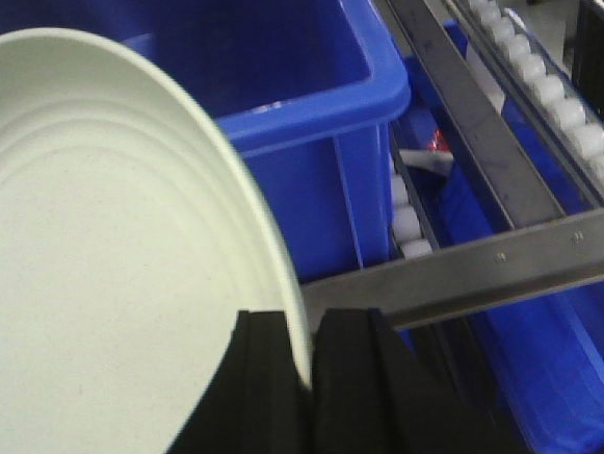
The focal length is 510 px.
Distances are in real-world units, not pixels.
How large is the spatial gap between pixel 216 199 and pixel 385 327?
61 millimetres

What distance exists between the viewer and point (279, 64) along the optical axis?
1.896ft

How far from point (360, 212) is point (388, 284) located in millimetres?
80

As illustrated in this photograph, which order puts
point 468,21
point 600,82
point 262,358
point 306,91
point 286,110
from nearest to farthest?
1. point 262,358
2. point 286,110
3. point 306,91
4. point 468,21
5. point 600,82

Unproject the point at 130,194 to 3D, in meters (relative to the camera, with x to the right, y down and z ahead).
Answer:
(-0.054, -0.010, 0.162)

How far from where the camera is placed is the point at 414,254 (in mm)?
411

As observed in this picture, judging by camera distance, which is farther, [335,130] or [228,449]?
[335,130]

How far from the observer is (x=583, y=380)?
0.551 metres

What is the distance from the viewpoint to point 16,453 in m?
0.179

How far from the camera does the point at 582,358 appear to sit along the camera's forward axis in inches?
21.55

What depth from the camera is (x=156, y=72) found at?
0.408ft

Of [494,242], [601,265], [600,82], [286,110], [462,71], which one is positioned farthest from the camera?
[600,82]

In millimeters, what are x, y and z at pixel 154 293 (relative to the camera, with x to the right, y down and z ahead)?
(-46, 20, 162)

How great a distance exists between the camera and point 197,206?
150mm

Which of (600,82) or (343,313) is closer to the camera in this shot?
(343,313)

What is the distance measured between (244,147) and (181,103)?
137 millimetres

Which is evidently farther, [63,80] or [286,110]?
[286,110]

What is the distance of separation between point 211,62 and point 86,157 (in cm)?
47.8

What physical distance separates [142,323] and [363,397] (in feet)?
0.317

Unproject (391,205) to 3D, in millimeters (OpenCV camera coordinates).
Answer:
(65, -16, 374)

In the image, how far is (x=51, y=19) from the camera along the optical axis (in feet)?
2.053

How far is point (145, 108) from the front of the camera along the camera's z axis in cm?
14.2

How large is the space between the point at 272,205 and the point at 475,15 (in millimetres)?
429
